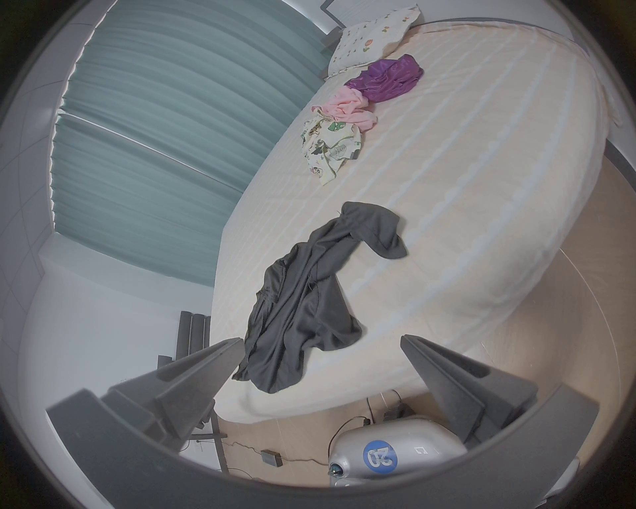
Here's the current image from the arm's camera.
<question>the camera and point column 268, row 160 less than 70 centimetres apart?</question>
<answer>no</answer>
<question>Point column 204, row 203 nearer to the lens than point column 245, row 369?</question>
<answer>no</answer>
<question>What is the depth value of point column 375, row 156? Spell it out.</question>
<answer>thirty-four centimetres</answer>
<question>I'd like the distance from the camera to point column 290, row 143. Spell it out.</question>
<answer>eighty-five centimetres</answer>
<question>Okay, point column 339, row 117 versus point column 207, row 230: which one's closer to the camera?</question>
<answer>point column 339, row 117</answer>
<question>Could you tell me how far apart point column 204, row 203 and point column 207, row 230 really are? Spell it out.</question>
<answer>thirty-five centimetres</answer>
